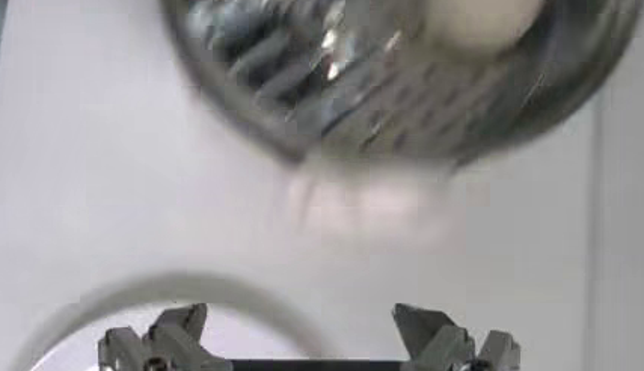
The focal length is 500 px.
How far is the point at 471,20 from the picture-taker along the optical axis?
32.8 cm

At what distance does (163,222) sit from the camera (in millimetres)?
438

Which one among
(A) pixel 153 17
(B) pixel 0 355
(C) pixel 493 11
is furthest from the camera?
(A) pixel 153 17

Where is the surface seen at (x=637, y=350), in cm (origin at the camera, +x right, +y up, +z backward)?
(30.6, -16.1, -50.3)

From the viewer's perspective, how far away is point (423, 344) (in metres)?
0.189

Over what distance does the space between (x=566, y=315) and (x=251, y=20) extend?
1.348 feet

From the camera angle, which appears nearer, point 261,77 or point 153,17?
point 261,77

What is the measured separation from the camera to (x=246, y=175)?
45.8 centimetres

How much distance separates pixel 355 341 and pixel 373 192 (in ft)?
0.460

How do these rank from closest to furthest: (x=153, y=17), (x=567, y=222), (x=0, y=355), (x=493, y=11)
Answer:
(x=493, y=11), (x=0, y=355), (x=153, y=17), (x=567, y=222)

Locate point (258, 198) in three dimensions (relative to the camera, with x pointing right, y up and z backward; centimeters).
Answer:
(-6.0, -1.2, -45.7)

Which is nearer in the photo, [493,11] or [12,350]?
[493,11]

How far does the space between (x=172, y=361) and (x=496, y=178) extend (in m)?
0.420

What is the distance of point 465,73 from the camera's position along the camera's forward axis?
34.7cm

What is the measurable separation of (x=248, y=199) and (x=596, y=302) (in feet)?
1.172

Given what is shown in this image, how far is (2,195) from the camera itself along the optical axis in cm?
41.3

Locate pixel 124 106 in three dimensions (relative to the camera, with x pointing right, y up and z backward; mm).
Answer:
(-183, 73, -444)

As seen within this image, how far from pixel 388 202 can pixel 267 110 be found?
241mm

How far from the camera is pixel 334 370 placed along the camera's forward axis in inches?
6.36

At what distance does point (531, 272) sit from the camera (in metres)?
0.501

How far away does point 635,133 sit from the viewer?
536 millimetres

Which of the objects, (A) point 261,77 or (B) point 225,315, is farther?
(B) point 225,315

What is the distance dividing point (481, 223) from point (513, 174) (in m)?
0.061
